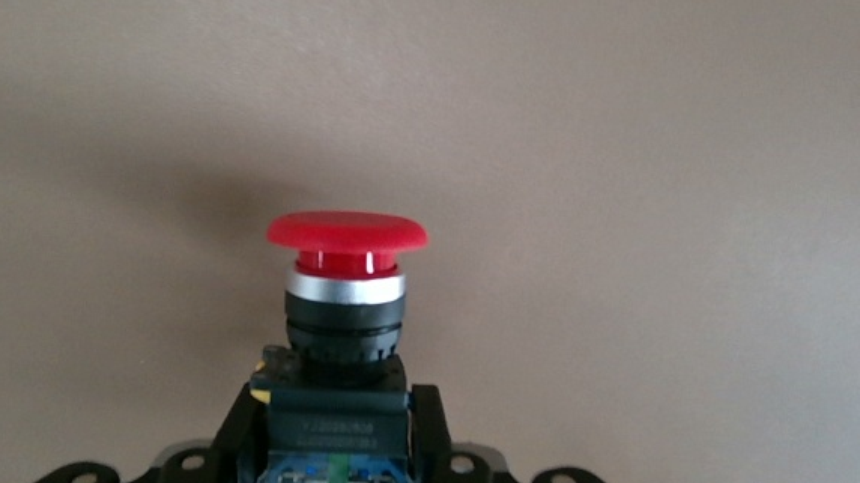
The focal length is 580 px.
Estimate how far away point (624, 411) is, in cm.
32.1
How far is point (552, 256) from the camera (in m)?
0.297
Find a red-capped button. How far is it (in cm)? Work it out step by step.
Location: (340, 243)
Opposite edges: (278, 244), (424, 244)
Apparent size = 424 − 278 = 146 px
Physical size ≈ 3.7 cm
Depth = focal length × physical size ÷ apparent size = 580 × 3.7 ÷ 146 = 14.7 cm
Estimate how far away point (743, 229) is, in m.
0.312
